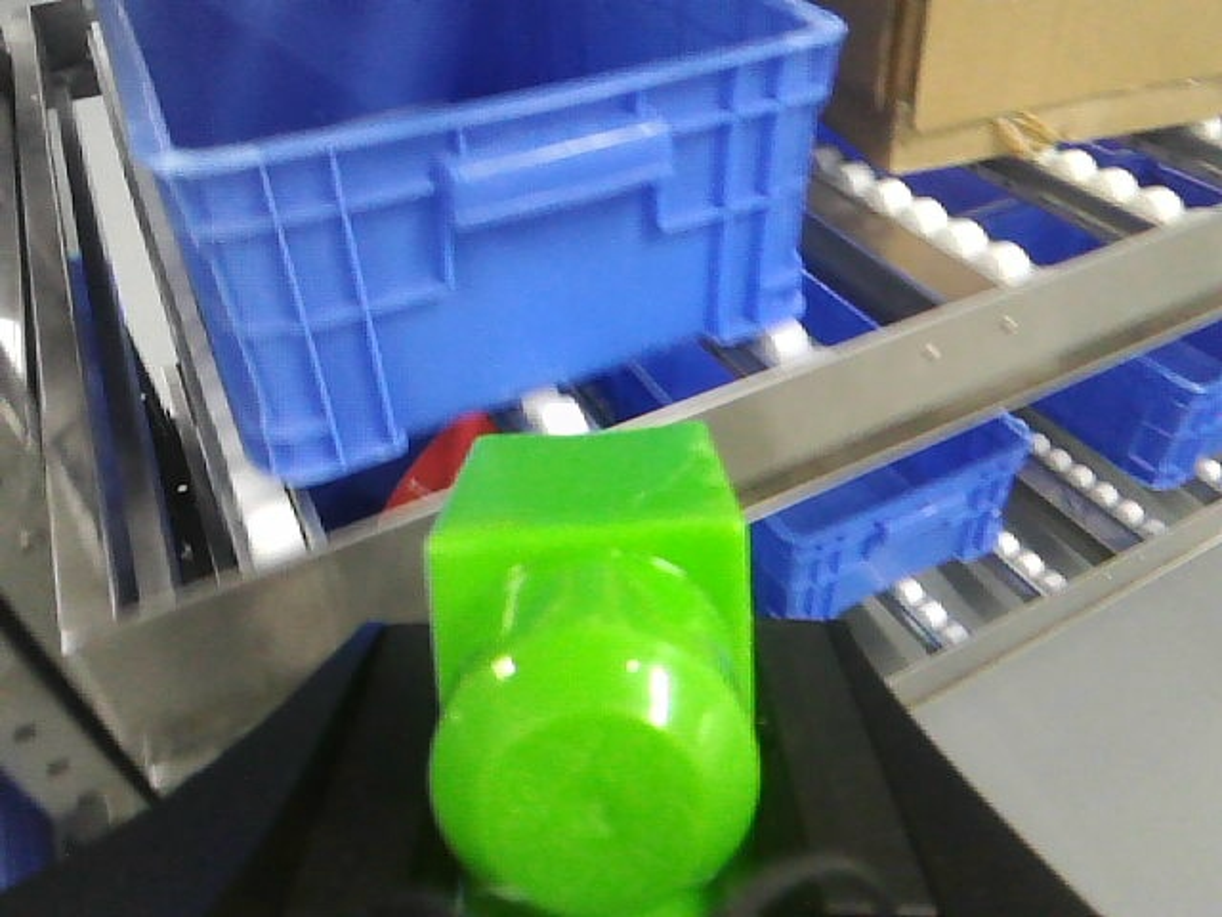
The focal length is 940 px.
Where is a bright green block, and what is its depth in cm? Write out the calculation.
Pixel: (581, 556)
Opposite edges: (436, 673), (754, 668)
Apparent size = sqrt((754 - 436)^2 + (673 - 668)^2) = 318 px
Real size ≈ 3.3 cm
Depth = focal length * real size / apparent size = 940 * 3.3 / 318 = 9.8 cm
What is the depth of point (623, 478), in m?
0.11
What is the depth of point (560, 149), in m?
0.42
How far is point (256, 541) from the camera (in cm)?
44.3
